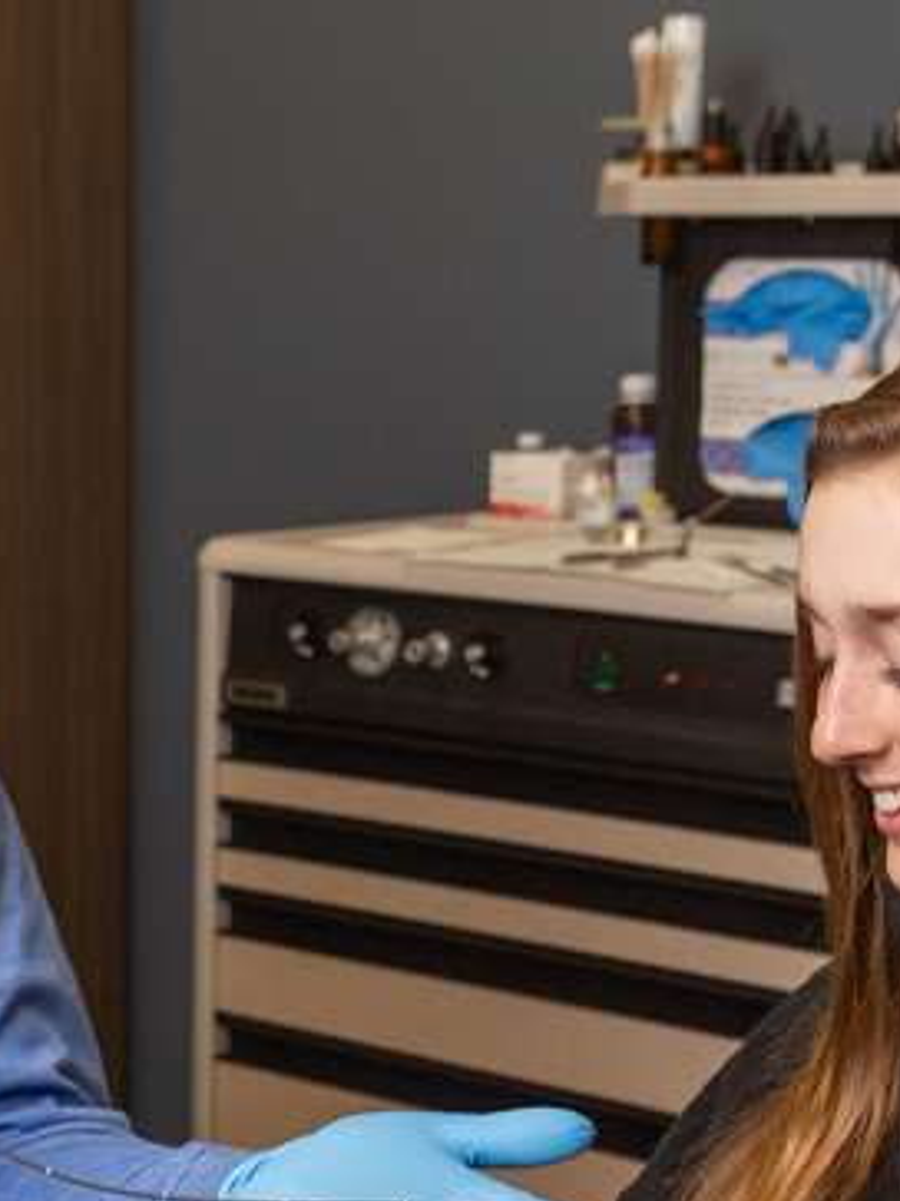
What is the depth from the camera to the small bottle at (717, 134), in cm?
223.2
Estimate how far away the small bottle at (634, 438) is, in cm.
234.2
